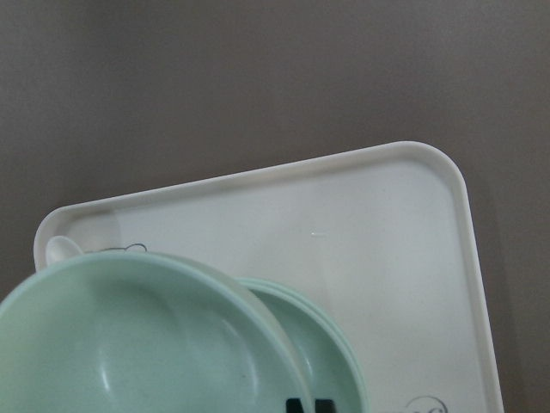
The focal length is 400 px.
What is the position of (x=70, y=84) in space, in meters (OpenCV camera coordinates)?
(-0.158, -0.093, 0.307)

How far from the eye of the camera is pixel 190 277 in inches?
7.36

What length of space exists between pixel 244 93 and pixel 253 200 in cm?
7.4

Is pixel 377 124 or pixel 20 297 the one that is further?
pixel 377 124

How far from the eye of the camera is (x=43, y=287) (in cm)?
17.9

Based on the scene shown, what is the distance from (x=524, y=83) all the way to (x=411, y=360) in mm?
179

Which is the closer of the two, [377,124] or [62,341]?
[62,341]

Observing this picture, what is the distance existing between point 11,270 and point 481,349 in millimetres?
352

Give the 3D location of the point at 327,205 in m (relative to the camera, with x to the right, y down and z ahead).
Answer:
(0.034, 0.000, 0.258)

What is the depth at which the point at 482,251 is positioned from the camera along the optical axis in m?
0.237

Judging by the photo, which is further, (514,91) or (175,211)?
(175,211)

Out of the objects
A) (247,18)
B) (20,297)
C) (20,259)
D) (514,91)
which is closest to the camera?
(20,297)

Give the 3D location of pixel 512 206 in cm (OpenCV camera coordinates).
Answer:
(13.9, 0.0, 23.3)

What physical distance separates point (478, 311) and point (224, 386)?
15.4 centimetres

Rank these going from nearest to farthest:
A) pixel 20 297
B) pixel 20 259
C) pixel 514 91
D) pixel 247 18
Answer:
pixel 20 297
pixel 514 91
pixel 247 18
pixel 20 259

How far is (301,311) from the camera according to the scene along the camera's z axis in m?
0.254

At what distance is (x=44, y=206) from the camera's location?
0.315 m

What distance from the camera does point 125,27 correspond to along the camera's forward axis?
0.294 meters

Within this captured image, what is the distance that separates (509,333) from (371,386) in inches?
3.50

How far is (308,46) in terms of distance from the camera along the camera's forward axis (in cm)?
26.0

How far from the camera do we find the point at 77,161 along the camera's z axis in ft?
1.005

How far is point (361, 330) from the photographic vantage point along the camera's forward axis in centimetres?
25.4
